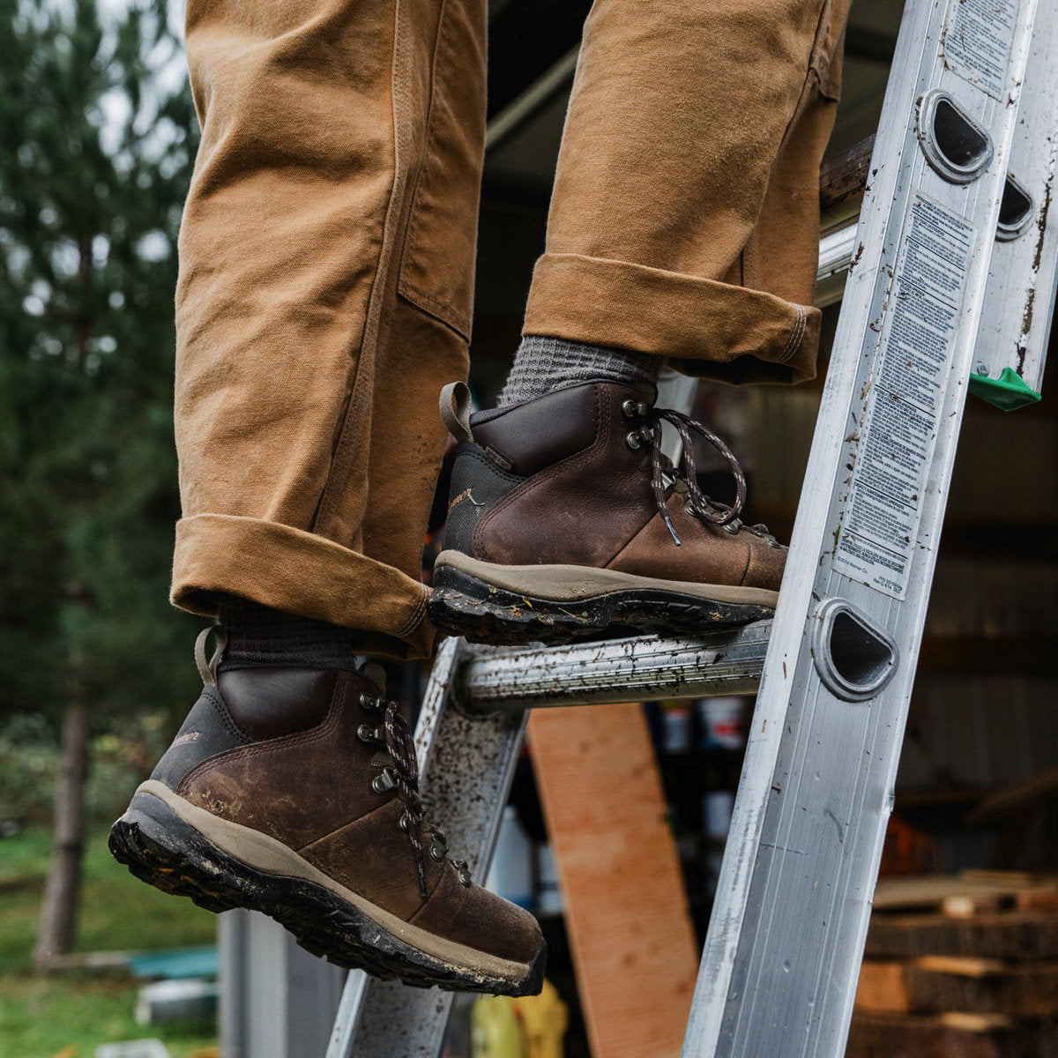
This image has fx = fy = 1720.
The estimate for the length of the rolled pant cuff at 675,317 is 7.8 inches.
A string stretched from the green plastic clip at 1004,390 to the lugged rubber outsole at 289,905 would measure 23.7 inches.
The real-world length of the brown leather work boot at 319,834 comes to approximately 11.9 inches.
